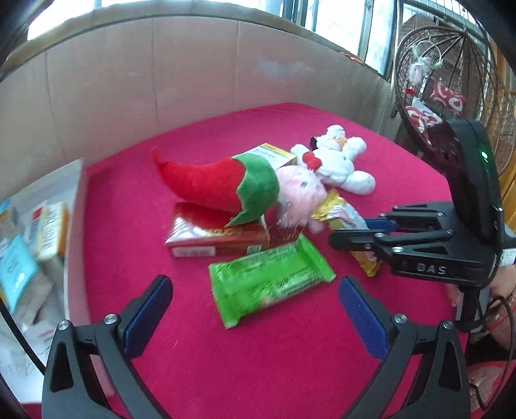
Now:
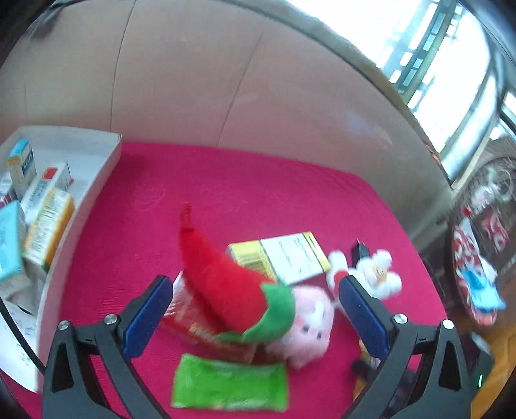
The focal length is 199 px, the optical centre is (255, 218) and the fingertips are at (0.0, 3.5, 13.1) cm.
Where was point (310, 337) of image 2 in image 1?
[308, 189]
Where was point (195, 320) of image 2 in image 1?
[202, 229]
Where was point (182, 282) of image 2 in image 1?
[178, 213]
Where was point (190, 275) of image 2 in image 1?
[180, 199]
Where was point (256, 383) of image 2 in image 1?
[287, 259]
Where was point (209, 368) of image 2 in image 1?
[238, 264]
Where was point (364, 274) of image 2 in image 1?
[326, 146]
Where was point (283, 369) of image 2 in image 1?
[303, 236]
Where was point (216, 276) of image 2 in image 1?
[197, 177]
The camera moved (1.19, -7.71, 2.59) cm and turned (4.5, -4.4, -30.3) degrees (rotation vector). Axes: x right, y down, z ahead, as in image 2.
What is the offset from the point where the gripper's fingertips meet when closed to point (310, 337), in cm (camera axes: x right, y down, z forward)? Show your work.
In image 1: (308, 189)
Lens distortion: too large to triangulate
Depth ≈ 13.7 cm
Right of the camera ≈ 4.4 cm
Down from the camera ≈ 9.7 cm
Offset = (right, down, depth) − fingertips = (4.4, 9.7, 13.7) − (0.0, 3.5, 13.1) = (4.4, 6.2, 0.6) cm
Between the fingers? no
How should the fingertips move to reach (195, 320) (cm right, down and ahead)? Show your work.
In image 1: (202, 229)
Lens distortion: too large to triangulate
Depth ≈ 12.8 cm
Right of the camera ≈ -4.5 cm
Down from the camera ≈ 7.6 cm
Offset = (right, down, depth) − fingertips = (-4.5, 7.6, 12.8) − (0.0, 3.5, 13.1) = (-4.5, 4.1, -0.3) cm
Between the fingers? no
